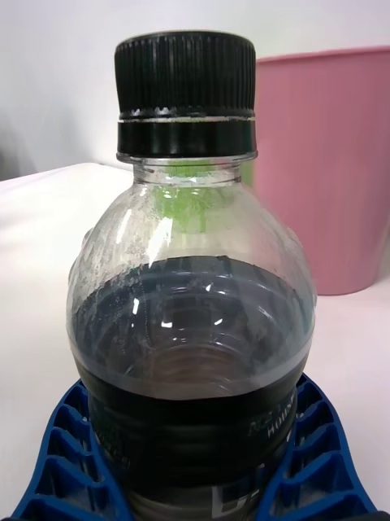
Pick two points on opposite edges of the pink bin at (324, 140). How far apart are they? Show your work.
Actual size ~ 21.4 cm
Edge pixels: (321, 53), (321, 293)
Size in pixels = 293 - 53 = 240 px
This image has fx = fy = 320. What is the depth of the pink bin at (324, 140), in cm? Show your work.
Depth = focal length * actual size / size in pixels = 320 * 21.4 / 240 = 28.5 cm
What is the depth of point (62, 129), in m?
1.038
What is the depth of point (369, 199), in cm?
28.2
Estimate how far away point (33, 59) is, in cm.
98.9
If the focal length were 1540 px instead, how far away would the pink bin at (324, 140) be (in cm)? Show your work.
Depth = focal length * actual size / size in pixels = 1540 * 21.4 / 240 = 137.3 cm
